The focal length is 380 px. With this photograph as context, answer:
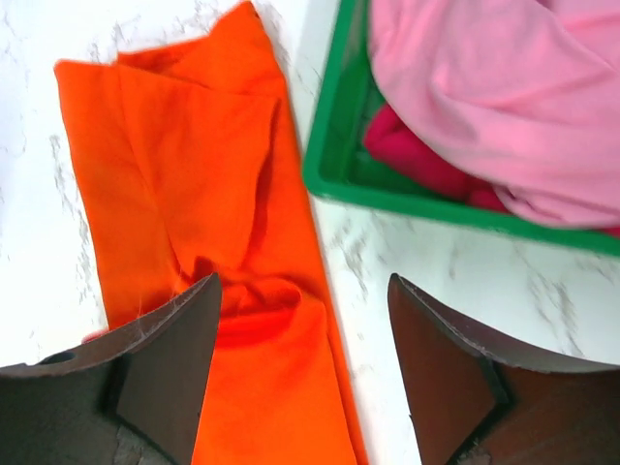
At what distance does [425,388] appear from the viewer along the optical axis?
0.338ft

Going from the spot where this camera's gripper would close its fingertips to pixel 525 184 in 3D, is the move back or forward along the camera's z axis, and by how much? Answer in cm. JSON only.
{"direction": "forward", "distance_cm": 6.1}

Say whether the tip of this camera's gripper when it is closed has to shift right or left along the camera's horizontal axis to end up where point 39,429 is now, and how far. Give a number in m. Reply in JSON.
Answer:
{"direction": "left", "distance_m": 0.037}

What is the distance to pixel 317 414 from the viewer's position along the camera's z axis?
28.1 centimetres

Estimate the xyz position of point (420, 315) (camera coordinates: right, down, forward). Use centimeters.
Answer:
(3.2, 2.3, 10.7)

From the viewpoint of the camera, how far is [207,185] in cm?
30.8

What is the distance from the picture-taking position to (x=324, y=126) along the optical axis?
0.245 meters

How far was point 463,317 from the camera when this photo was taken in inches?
3.98

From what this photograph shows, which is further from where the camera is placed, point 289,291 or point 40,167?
point 40,167

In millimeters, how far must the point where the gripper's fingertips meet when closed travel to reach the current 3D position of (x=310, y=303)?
140

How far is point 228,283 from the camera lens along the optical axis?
312mm

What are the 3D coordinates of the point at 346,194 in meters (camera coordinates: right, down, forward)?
(0.024, -0.025, 0.238)

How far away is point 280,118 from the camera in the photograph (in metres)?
0.309

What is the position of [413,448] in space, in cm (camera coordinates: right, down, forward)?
(7.9, 16.2, 28.3)

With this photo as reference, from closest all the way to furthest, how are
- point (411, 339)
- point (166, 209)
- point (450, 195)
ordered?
point (411, 339) → point (450, 195) → point (166, 209)

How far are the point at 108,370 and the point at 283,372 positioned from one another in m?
0.236

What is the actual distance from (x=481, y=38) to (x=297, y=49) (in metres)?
0.152

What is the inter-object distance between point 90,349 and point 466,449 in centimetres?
8.2

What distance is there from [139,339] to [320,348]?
8.44 inches

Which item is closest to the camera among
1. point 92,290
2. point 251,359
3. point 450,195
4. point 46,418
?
point 46,418

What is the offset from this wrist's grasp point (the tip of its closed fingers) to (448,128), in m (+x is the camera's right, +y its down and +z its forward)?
(0.088, -0.086, 0.084)

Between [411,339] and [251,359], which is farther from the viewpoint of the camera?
[251,359]

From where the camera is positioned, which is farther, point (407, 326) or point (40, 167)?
point (40, 167)

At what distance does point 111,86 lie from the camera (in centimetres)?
31.5

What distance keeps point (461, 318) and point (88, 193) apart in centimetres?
34.3

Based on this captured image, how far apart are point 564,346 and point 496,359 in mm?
245

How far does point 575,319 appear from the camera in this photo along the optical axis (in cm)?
25.9
